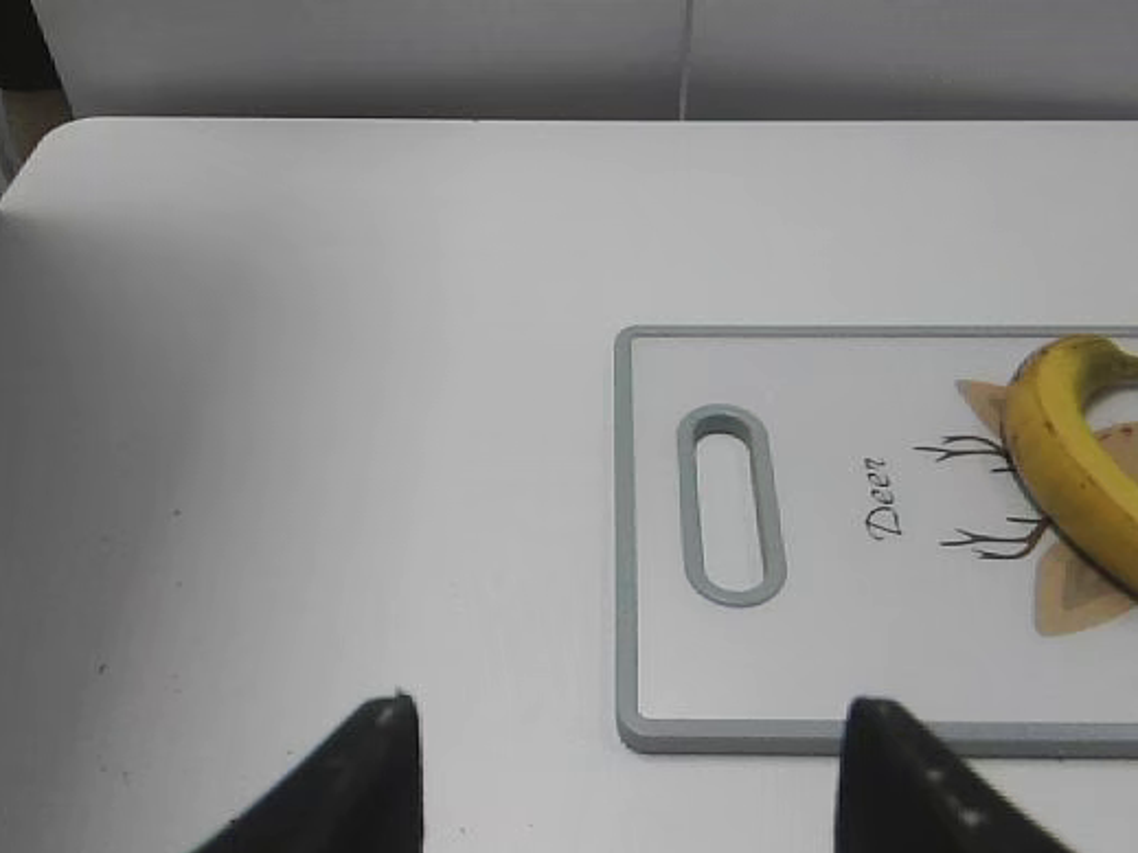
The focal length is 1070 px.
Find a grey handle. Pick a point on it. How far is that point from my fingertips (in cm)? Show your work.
Where the fingertips would meet: pixel (628, 783), depth ~ 12.0 cm
Grey handle: pixel (707, 422), depth ~ 49.3 cm
Forward = object depth - fingertip depth = 49.3 - 12.0 = 37.3 cm
Right of the fingertips ~ 4.3 cm
Down from the fingertips ~ -6.5 cm
Total distance = sqrt(forward**2 + right**2 + down**2) = sqrt(37.3**2 + 4.3**2 + (-6.5)**2) = 38.1 cm
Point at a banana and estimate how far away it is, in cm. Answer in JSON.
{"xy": [1097, 505], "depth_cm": 42.3}
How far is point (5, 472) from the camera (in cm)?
48.3
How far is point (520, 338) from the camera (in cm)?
54.2
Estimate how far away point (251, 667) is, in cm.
41.4
